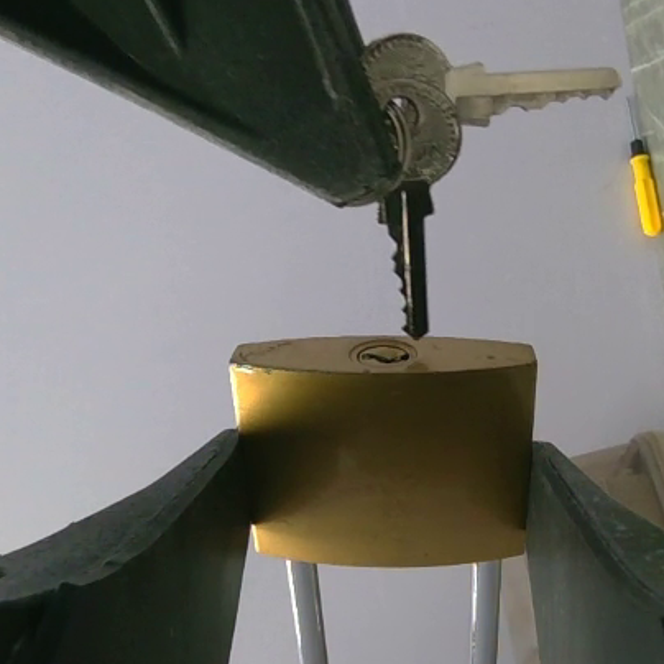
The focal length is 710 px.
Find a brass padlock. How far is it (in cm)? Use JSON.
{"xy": [385, 421], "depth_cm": 12.5}
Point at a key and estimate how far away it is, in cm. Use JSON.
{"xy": [405, 207], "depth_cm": 12.5}
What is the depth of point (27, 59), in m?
0.662
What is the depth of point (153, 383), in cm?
66.6
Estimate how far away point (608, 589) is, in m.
0.079
